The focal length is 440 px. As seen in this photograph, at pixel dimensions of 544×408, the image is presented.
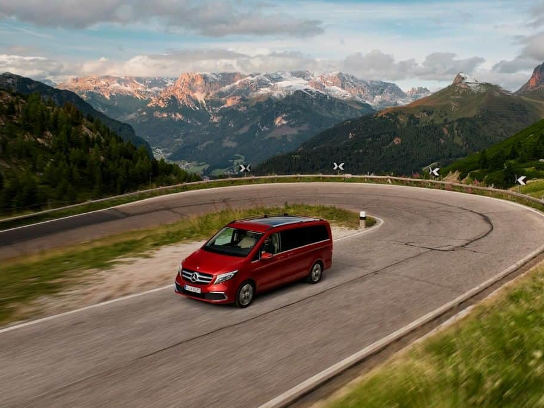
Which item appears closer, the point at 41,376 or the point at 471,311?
the point at 41,376

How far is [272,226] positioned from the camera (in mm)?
11892

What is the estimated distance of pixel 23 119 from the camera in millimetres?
60443

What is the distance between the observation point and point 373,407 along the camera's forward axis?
5711mm

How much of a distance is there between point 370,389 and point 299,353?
6.69 feet

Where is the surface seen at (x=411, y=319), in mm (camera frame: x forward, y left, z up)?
(10067, -3124, -2592)

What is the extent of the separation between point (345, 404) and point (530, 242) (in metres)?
15.6

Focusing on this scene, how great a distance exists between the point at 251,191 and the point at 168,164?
1116 inches

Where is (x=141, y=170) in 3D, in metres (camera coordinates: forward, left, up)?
(55.40, 16.44, 4.18)

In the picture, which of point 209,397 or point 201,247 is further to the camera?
point 201,247

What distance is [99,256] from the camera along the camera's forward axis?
15.9 m

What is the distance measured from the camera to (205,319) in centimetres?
978

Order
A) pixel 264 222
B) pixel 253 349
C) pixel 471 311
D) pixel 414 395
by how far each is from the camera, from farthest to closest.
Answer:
pixel 264 222 > pixel 471 311 > pixel 253 349 > pixel 414 395

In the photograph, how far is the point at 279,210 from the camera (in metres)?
26.3

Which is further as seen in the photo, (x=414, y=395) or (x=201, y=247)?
(x=201, y=247)

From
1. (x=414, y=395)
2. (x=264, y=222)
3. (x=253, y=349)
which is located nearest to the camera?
(x=414, y=395)

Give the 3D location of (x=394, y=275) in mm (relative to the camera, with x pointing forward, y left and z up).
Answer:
(13625, -3723, -2178)

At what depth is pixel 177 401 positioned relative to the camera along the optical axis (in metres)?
6.47

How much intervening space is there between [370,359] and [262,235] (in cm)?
435

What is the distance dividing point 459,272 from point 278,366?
860 centimetres

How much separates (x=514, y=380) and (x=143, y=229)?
20162 mm

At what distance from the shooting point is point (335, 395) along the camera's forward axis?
263 inches

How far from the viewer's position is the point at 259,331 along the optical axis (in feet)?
30.0
